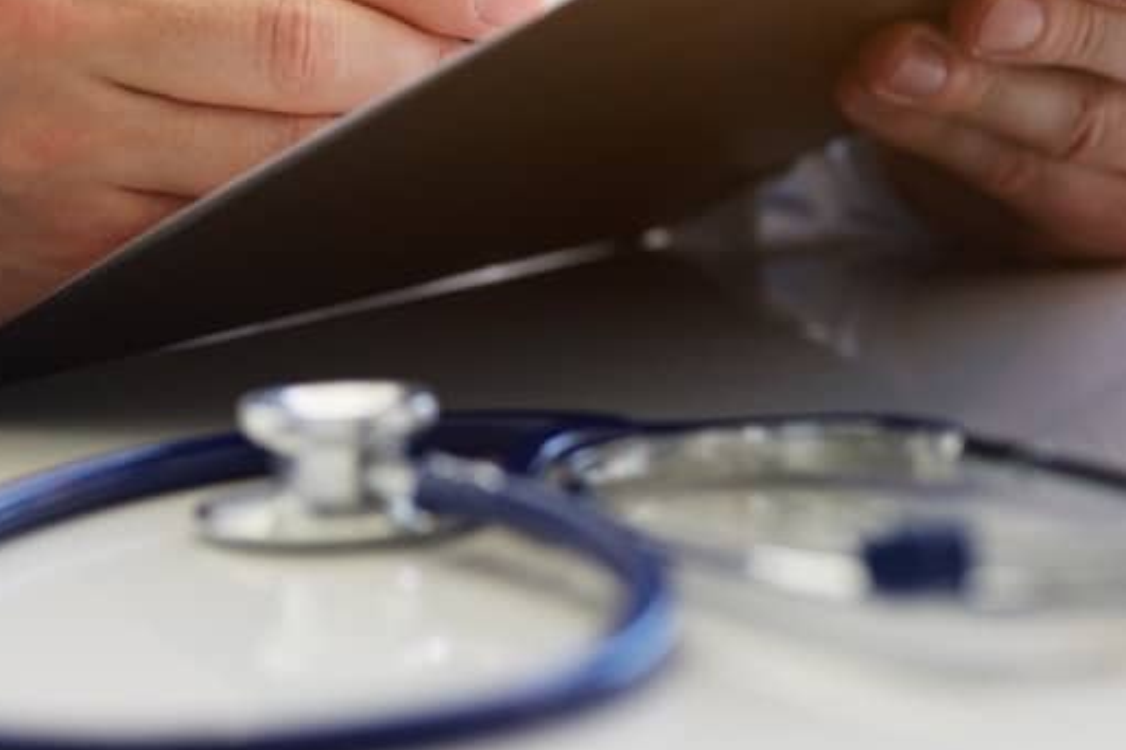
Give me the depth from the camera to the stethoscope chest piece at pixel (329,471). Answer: 60.3 centimeters
